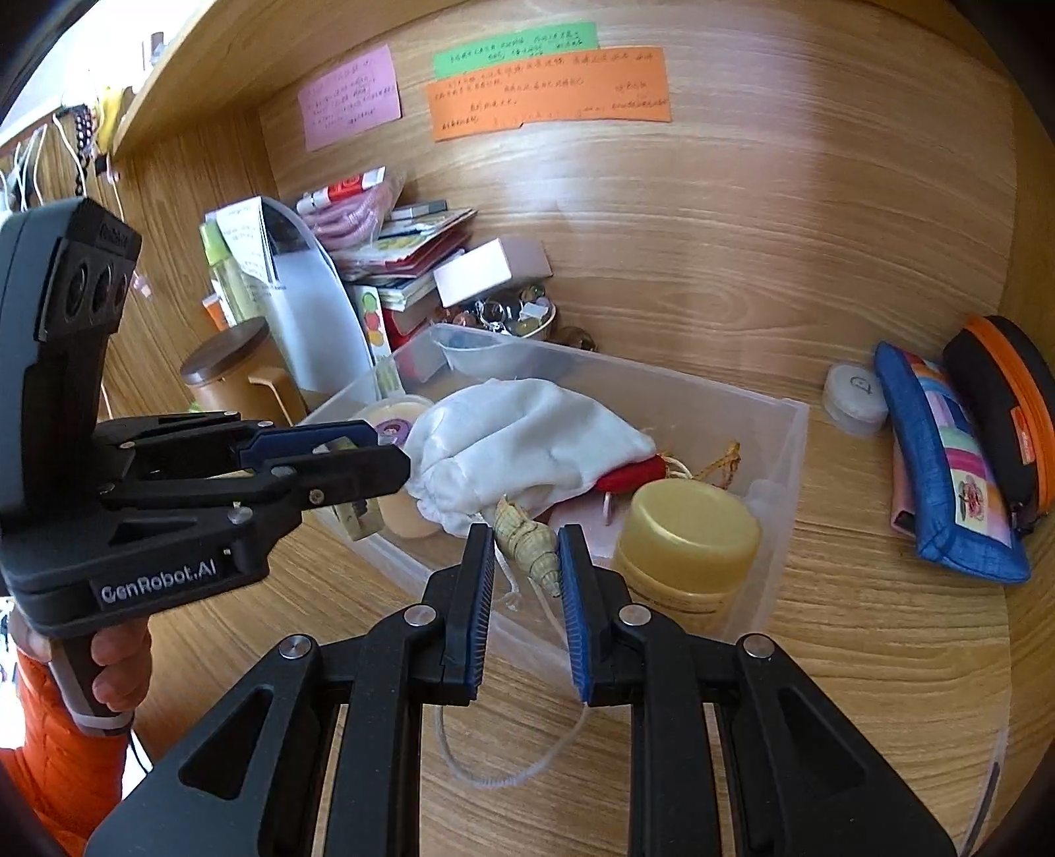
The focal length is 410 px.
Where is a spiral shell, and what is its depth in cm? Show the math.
Position in the image: (529, 542)
Opposite edges: (515, 563), (548, 527)
Size in the image = sqrt((548 - 515)^2 + (563 - 527)^2) = 49 px
True size ≈ 1.5 cm
Distance from the camera = focal length * true size / size in the image = 410 * 1.5 / 49 = 12.6 cm
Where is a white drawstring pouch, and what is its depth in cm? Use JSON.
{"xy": [529, 442], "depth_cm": 16.1}
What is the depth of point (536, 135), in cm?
26.5
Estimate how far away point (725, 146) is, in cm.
21.2
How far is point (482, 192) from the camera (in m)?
0.320
